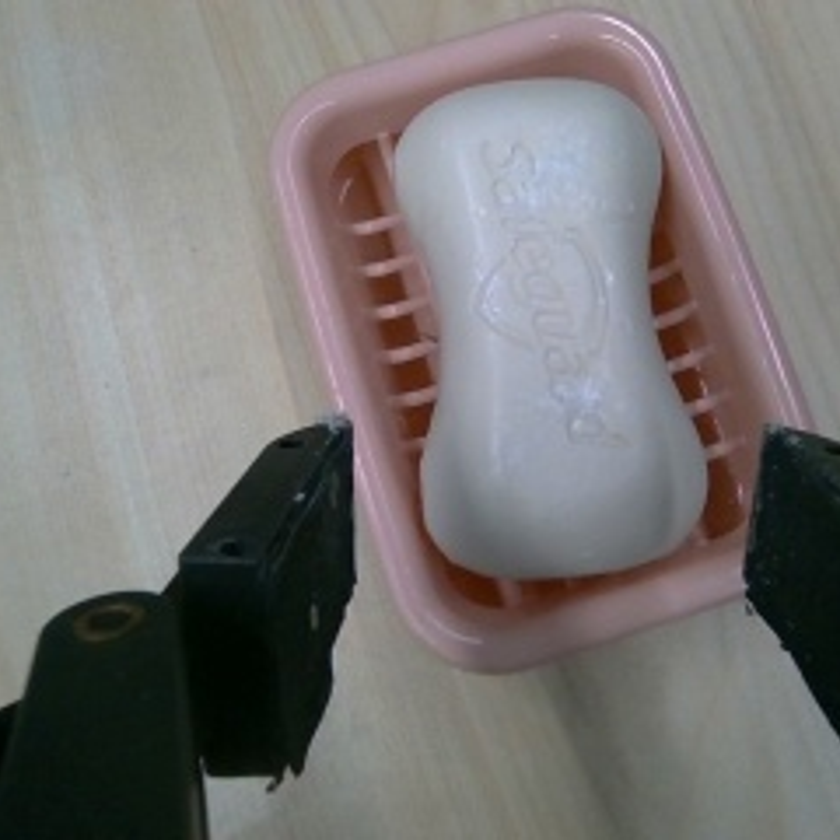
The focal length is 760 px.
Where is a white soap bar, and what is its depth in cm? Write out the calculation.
Position in the image: (551, 330)
Opposite edges: (528, 82), (572, 574)
Apparent size = sqrt((572 - 528)^2 + (574 - 82)^2) = 494 px
True size: about 8.9 cm
Depth = focal length * true size / apparent size = 760 * 8.9 / 494 = 13.7 cm
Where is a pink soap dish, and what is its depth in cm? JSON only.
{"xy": [323, 225], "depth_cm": 15.0}
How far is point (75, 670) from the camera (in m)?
0.06
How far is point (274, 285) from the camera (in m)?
0.18
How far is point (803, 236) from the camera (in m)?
0.18
